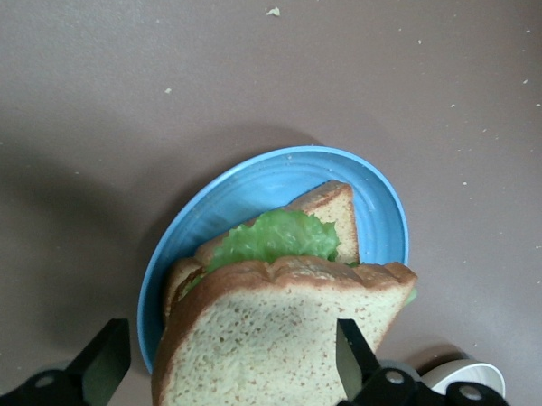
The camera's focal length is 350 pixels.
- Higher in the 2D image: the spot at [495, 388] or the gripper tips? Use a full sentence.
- In the 2D image, the gripper tips appear higher than the spot at [495, 388].
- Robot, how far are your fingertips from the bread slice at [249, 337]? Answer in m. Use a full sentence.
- The Euclidean distance from the gripper fingertips to the bread slice at [249, 337] is 0.015 m.
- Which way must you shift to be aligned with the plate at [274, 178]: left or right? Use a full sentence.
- To center on the plate at [274, 178], the arm must translate right.
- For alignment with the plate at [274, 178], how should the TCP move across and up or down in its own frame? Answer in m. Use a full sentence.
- To line the gripper up with the plate at [274, 178] in its own frame, it should move 0.022 m right and 0.067 m up.
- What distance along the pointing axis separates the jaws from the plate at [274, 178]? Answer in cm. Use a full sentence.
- The forward offset of the plate at [274, 178] from the gripper's fingertips along the tool axis is 6.1 cm.
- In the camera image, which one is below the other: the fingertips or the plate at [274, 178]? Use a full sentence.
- The fingertips appear below the plate at [274, 178] in the camera image.
